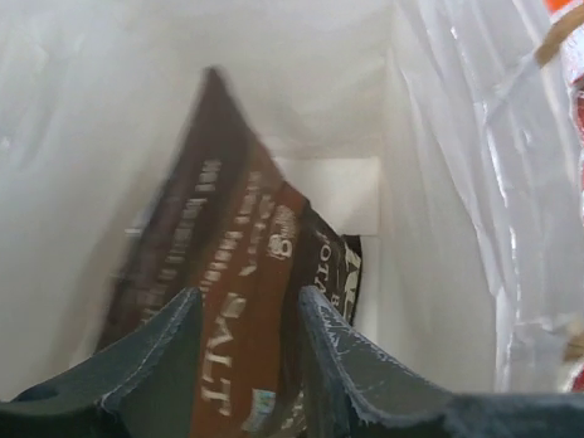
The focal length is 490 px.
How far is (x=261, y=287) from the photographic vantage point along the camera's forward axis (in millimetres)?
242

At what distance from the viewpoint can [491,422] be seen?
1.27 inches

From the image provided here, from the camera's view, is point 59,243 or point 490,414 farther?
point 59,243

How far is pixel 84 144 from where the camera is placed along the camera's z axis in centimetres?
24.8

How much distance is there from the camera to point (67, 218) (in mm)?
248

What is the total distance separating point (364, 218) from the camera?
42.0cm

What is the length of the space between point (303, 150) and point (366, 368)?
1.120ft

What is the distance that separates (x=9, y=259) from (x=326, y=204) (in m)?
0.260

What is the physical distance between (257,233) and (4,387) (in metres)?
0.144

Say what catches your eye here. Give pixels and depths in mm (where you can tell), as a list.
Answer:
- paper bag (57, 100): 227 mm
- brown chip bag (232, 224)

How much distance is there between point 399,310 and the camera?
1.259 feet

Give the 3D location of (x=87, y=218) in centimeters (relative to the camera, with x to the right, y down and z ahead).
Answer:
(-11.0, 0.0, 26.0)

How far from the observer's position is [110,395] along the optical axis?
70mm

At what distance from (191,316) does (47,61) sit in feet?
0.523

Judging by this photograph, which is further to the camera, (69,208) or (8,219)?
(69,208)

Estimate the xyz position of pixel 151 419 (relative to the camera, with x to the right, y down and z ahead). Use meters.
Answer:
(-0.022, 0.031, 0.075)

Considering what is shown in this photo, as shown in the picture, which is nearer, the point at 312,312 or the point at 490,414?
the point at 490,414

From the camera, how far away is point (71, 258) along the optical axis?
0.257m
